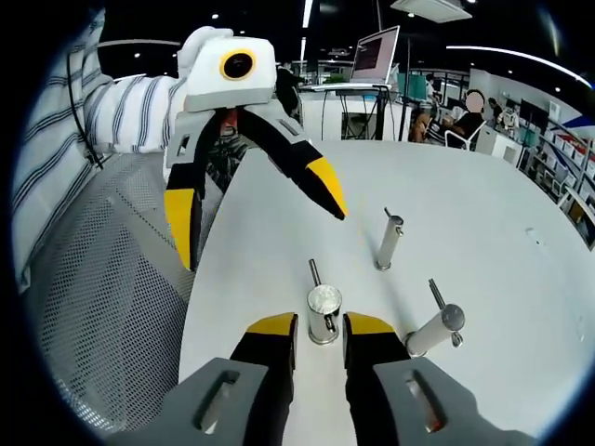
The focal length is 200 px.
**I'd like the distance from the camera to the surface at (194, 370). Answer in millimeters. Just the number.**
117

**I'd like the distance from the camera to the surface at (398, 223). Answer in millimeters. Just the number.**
155

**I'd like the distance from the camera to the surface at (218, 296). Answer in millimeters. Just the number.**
178

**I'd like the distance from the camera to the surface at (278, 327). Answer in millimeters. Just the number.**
91

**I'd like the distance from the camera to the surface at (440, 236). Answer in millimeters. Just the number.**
226

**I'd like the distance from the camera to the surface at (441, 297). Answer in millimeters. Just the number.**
103

